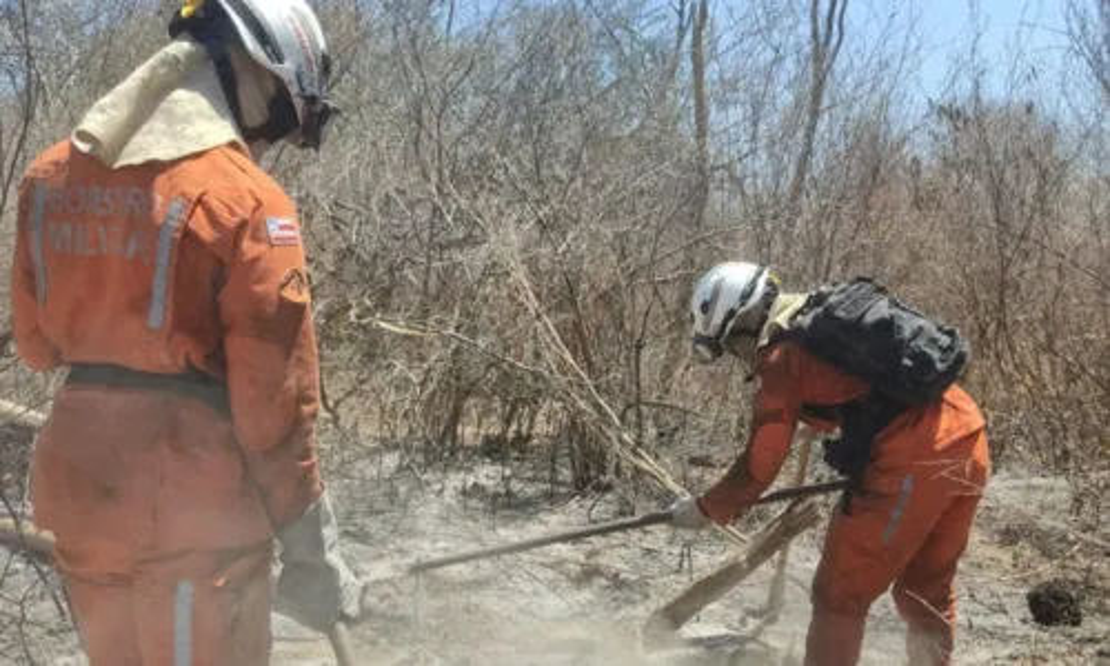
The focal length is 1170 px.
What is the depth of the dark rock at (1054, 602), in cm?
564.6
